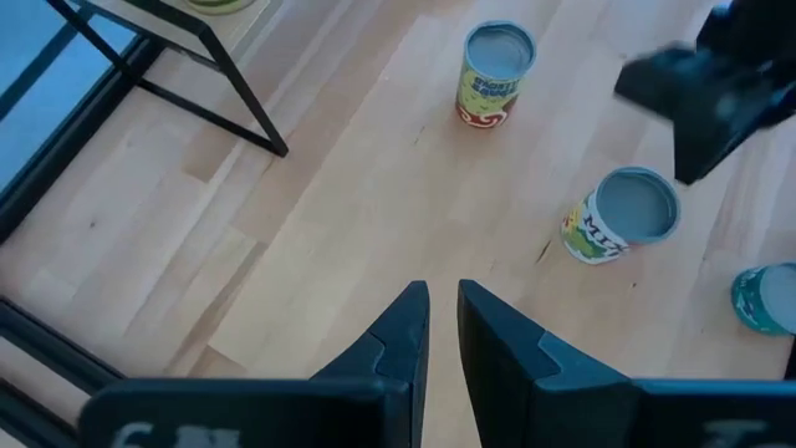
I need to point straight at the yellow-green can located at (499, 44). How much left/right, how much up/down? Round it. Don't use digits. -> eight centimetres to the right, nine centimetres up
How far away does the yellow-green can located at (499, 44) sit from the point where this was shot? Round it. Don't use digits. -> thirty-six centimetres
What advance is still needed to bring the fingertips level with the green can located at (764, 285)? Round it. Don't use digits. -> twenty-one centimetres
How far sideways must you move the gripper to be aligned with the green can located at (764, 285)? Round it. Don't use digits. -> thirty centimetres to the right
